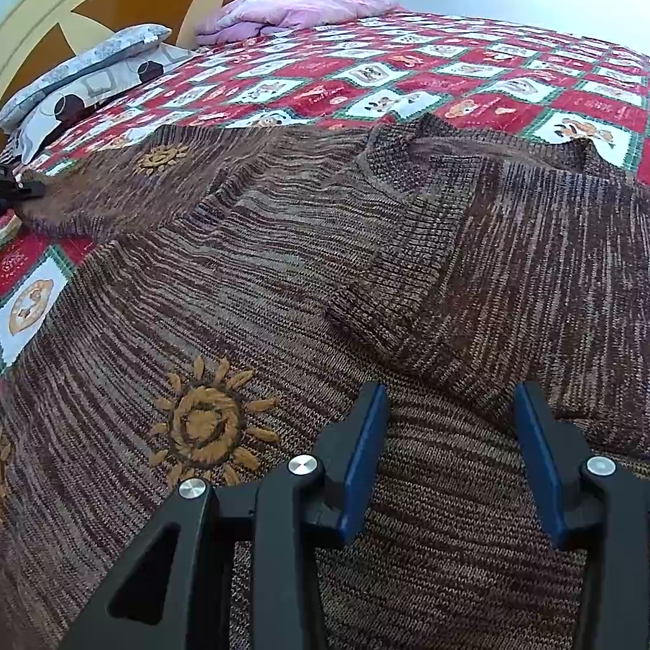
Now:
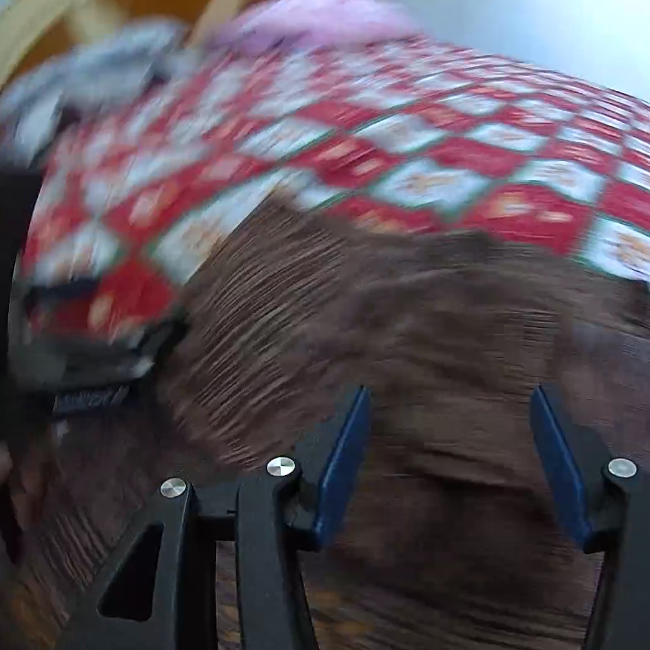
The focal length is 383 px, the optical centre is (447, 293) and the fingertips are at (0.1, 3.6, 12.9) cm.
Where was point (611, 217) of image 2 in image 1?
[565, 111]
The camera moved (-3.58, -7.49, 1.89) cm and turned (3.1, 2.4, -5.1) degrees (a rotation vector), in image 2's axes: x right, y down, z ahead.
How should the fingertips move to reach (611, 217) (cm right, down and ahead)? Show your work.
Same point in image 1: (565, 111)
Lens distortion: too large to triangulate
Depth ≈ 30.8 cm
Right of the camera ≈ 14.3 cm
Down from the camera ≈ -6.6 cm
From the fingertips = (right, down, depth) − fingertips = (14.3, -6.6, 30.8) − (0.1, 3.6, 12.9) = (14.2, -10.2, 17.9) cm
Would closing now pinch that exact spot? no
